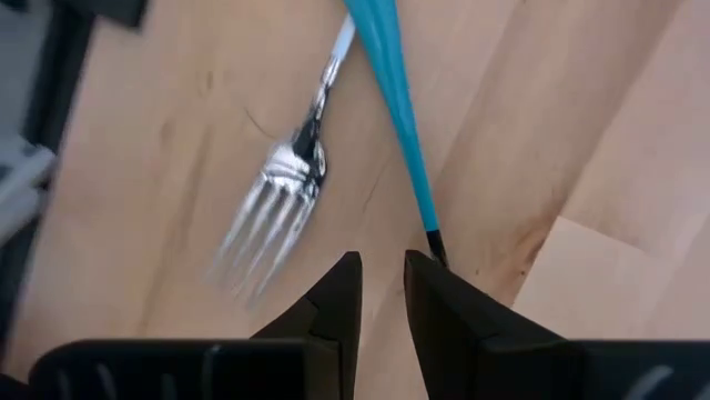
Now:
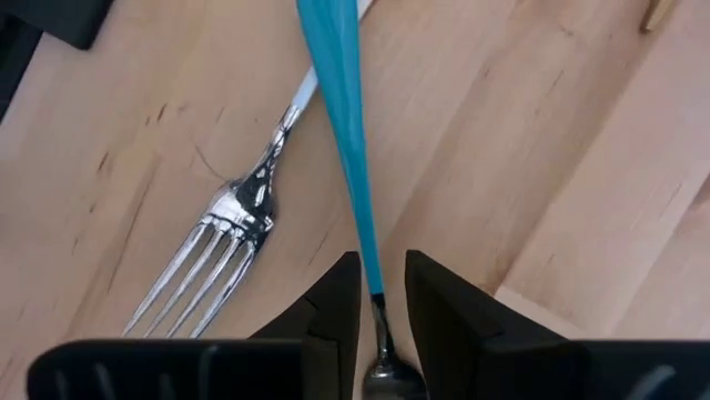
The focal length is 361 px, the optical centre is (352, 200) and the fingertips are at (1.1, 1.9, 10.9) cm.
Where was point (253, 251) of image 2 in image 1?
[310, 202]
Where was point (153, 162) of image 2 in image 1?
[208, 129]
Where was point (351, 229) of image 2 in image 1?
[401, 174]
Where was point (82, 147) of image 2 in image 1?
[143, 120]
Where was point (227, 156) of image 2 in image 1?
[277, 116]
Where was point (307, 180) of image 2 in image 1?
[353, 132]
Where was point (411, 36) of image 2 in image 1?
out of view
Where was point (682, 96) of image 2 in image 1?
out of view
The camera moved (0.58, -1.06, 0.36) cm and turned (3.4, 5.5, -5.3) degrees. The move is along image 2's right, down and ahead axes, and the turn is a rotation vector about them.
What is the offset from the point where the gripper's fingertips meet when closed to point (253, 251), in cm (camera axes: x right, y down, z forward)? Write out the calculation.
Same point in image 1: (310, 202)
Lens distortion: small
Without the rotation = (310, 202) rotated by (-3.4, -5.5, 5.3) degrees = (273, 218)
Shift in y = 218 - 251 = -33 px
Pixels from centre = 218 - 200 = 18 px
Depth = (focal length * move down - pixels from centre * move ahead) / shift = (361 * (-1.06) - 18 * 0.36) / (-33) = (-382.66 - 6.48) / (-33) = -389.14 / (-33) = 11.8 cm
Right of the camera = (x - centre x) * depth / focal length = (253 - 352) * 11.8 / 361 = -3.2 cm
Down from the camera = (y - centre y) * depth / focal length = (251 - 200) * 11.8 / 361 = 1.7 cm
Offset = (right, down, depth) - fingertips = (-3.2, 1.7, 11.8) - (1.1, 1.9, 10.9) = (-4.3, -0.2, 0.9) cm
Is that point where the fingertips would close? maybe
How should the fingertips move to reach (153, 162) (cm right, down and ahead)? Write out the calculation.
Same point in image 1: (208, 129)
Lens distortion: small
Without the rotation = (208, 129) rotated by (-3.4, -5.5, 5.3) degrees = (175, 133)
Shift in y = 133 - 162 = -29 px
Pixels from centre = 133 - 200 = -67 px
Depth = (focal length * move down - pixels from centre * move ahead) / shift = (361 * (-1.06) - (-67) * 0.36) / (-29) = (-382.66 - (-24.12)) / (-29) = -358.54 / (-29) = 12.4 cm
Right of the camera = (x - centre x) * depth / focal length = (153 - 352) * 12.4 / 361 = -6.8 cm
Down from the camera = (y - centre y) * depth / focal length = (162 - 200) * 12.4 / 361 = -1.3 cm
Offset = (right, down, depth) - fingertips = (-6.8, -1.3, 12.4) - (1.1, 1.9, 10.9) = (-7.9, -3.2, 1.5) cm
Is that point where the fingertips would close? no
